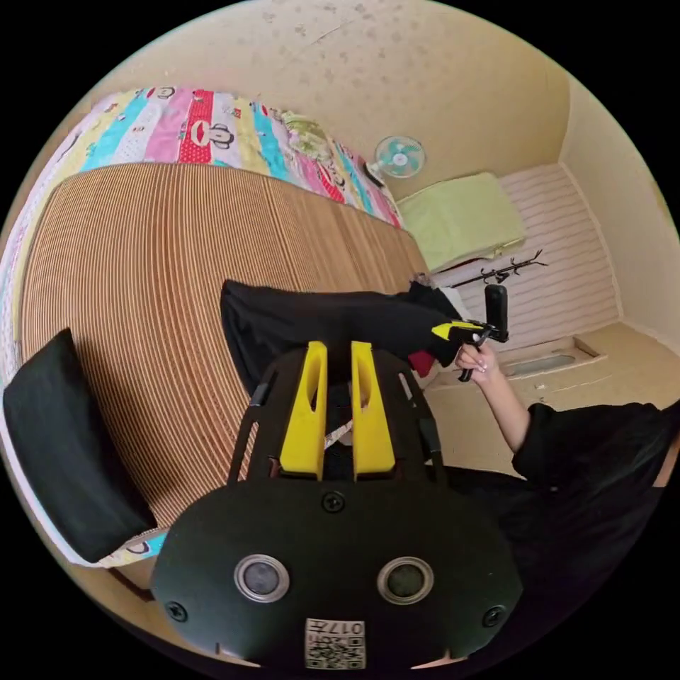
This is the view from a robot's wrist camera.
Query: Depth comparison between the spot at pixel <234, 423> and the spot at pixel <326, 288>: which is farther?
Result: spot at pixel <326, 288>
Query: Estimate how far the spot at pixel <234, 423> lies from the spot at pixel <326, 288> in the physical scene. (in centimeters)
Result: 39.3
